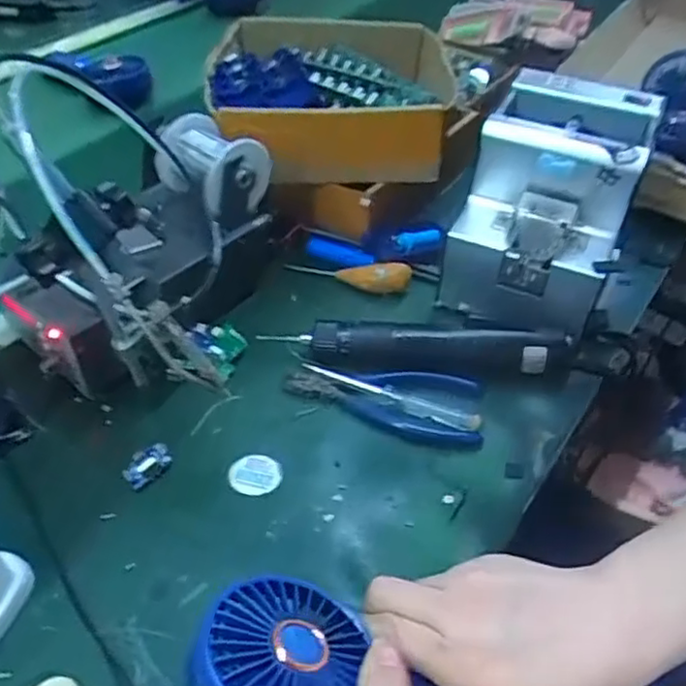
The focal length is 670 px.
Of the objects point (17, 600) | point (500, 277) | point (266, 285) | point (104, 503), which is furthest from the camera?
point (266, 285)

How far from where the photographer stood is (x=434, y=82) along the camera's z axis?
72.1 cm

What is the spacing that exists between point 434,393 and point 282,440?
12.1 cm

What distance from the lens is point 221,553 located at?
0.428m

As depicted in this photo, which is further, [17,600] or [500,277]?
[500,277]

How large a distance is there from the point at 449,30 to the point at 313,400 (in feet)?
2.007

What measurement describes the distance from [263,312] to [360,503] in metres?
0.191

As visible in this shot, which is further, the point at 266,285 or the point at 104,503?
the point at 266,285

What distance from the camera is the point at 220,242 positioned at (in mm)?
538

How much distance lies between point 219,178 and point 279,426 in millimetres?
189

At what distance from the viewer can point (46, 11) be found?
97.9cm

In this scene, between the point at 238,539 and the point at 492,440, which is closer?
the point at 238,539

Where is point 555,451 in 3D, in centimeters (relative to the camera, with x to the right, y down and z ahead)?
(15.7, 8.0, 49.7)

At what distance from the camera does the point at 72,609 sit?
0.403 m

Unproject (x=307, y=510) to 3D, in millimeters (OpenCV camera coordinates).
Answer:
(-24, 112, 451)

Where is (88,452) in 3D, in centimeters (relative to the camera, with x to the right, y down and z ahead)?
(-18.4, 8.0, 48.7)

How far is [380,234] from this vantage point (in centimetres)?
63.0

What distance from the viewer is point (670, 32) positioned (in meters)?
1.118

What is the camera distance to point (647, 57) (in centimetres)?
110.5

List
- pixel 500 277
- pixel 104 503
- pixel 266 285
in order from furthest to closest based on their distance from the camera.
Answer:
pixel 266 285 > pixel 500 277 > pixel 104 503

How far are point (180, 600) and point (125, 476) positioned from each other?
10.1 centimetres

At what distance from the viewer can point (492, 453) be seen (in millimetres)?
482

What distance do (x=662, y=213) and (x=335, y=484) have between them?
43.2 centimetres
